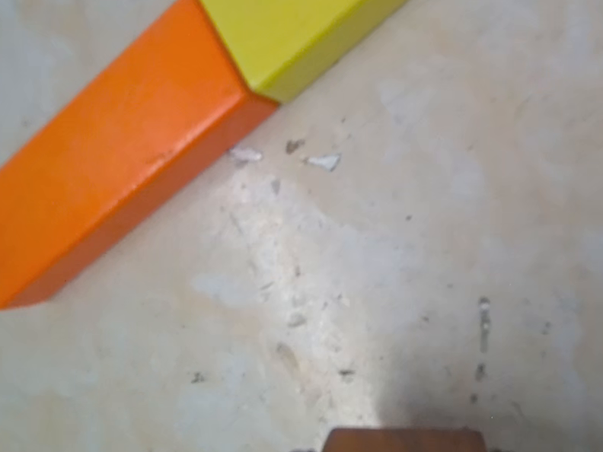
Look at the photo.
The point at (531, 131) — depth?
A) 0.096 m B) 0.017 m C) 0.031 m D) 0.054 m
A)
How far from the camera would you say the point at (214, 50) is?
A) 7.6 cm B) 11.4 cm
B)
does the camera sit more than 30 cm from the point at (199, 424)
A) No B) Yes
A)
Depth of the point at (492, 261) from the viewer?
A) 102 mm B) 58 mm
A)
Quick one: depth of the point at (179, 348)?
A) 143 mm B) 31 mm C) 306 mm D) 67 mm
A)
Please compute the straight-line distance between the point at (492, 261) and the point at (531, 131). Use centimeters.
2.6 cm.
